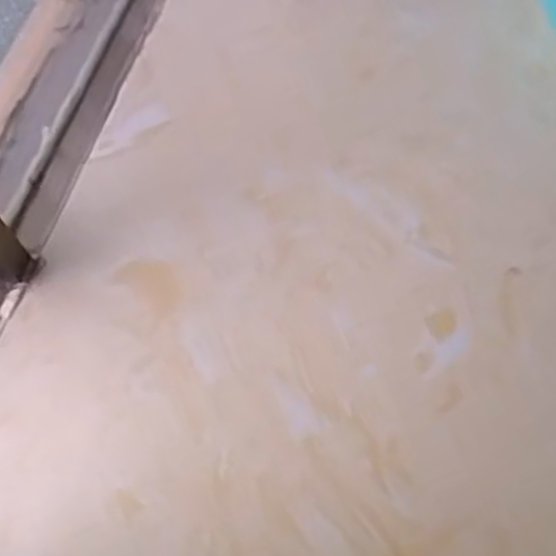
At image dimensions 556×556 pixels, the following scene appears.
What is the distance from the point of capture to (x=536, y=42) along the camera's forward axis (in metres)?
0.757

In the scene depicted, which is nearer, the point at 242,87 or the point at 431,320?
the point at 431,320

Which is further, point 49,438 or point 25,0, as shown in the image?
point 25,0

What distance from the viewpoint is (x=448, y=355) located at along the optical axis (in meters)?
0.600

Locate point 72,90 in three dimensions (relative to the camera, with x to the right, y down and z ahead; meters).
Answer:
(-0.192, -0.178, 0.794)

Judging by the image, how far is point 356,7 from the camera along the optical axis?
807 millimetres

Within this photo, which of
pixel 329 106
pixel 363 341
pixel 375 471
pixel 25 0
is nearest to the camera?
pixel 375 471

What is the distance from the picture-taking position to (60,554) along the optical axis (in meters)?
0.557

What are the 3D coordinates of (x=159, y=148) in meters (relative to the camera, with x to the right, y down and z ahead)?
(-0.104, -0.118, 0.740)

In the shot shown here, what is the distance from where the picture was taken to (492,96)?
738mm

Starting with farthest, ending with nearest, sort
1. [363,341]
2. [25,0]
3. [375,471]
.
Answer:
1. [25,0]
2. [363,341]
3. [375,471]

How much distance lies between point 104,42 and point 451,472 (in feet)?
1.821

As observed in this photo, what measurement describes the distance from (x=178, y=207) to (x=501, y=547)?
393mm

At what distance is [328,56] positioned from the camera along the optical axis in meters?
0.778

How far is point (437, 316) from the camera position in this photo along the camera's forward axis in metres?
0.616

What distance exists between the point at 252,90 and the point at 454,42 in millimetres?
209

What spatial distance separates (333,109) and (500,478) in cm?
38.3

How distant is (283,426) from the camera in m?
0.582

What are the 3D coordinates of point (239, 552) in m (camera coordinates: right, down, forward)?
(-0.025, 0.190, 0.535)

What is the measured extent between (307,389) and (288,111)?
0.937 feet

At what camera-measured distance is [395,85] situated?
0.751 meters

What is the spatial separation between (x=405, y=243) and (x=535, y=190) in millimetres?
129

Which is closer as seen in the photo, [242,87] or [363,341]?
[363,341]
